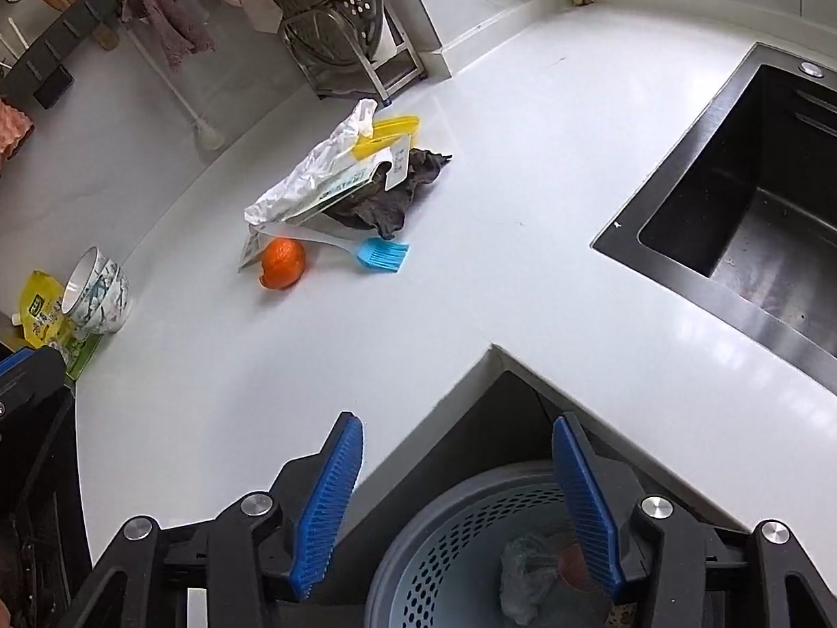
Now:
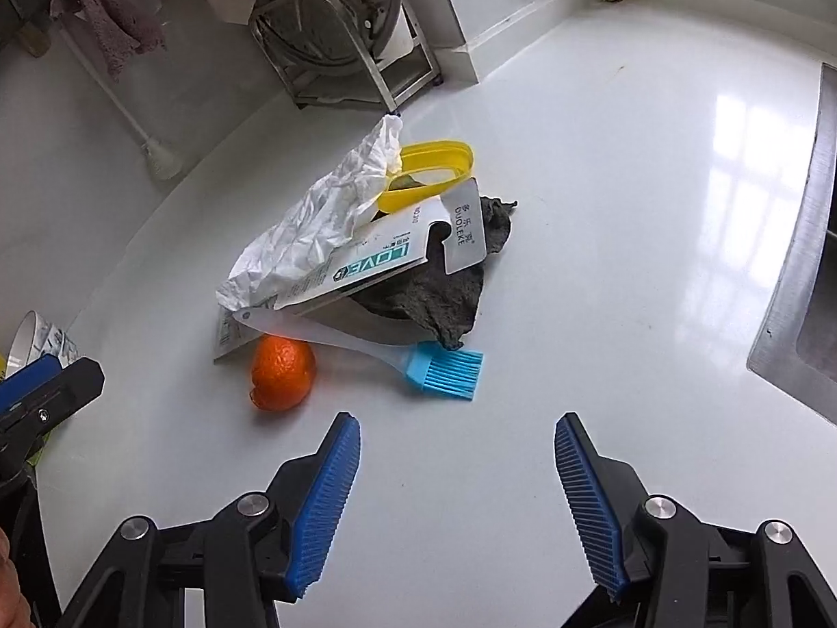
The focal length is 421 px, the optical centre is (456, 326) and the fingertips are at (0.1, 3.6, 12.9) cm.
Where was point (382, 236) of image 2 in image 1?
[351, 172]
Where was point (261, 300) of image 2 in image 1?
[274, 216]
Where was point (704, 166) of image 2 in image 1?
[601, 125]
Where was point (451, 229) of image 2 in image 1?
[391, 165]
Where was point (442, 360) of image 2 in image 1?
[382, 248]
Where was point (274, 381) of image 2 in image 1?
[276, 263]
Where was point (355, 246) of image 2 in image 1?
[335, 179]
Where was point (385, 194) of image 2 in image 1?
[356, 147]
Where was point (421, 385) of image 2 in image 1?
[366, 263]
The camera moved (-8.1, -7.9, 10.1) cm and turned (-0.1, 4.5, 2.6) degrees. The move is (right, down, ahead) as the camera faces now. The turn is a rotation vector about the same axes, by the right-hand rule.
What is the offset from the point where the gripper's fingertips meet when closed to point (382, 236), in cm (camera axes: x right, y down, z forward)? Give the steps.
Match in image 1: (351, 172)
Lens distortion: too large to triangulate
Depth by eye ≈ 22.7 cm
Right of the camera ≈ -4.1 cm
Down from the camera ≈ -5.0 cm
Offset = (right, down, depth) - fingertips = (-4.1, -5.0, 22.7) - (0.1, 3.6, 12.9) = (-4.2, -8.6, 9.8) cm
If I closed now, would that point be between the fingertips? no
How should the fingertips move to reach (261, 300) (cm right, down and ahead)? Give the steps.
Match in image 1: (274, 216)
Lens distortion: too large to triangulate
Depth by eye ≈ 24.1 cm
Right of the camera ≈ -12.1 cm
Down from the camera ≈ -1.6 cm
Offset = (right, down, depth) - fingertips = (-12.1, -1.6, 24.1) - (0.1, 3.6, 12.9) = (-12.2, -5.2, 11.2) cm
If I closed now, would that point be between the fingertips? no
